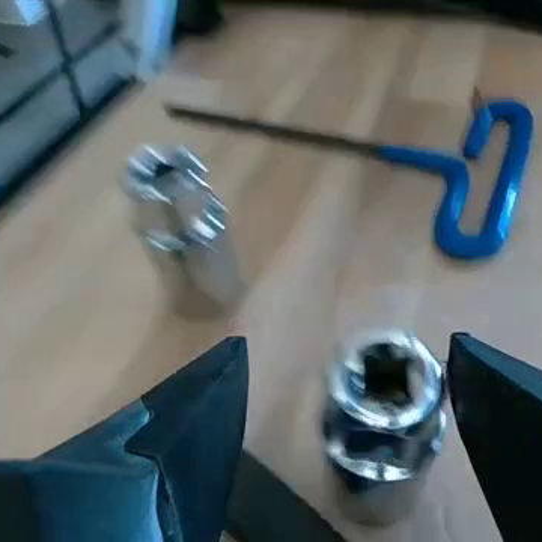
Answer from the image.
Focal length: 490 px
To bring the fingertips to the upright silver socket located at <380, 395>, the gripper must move 0.6 centimetres right, 1.0 centimetres down and 0.0 centimetres back.
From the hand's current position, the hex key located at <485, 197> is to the right.
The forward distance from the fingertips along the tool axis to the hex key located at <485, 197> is 10.5 centimetres.
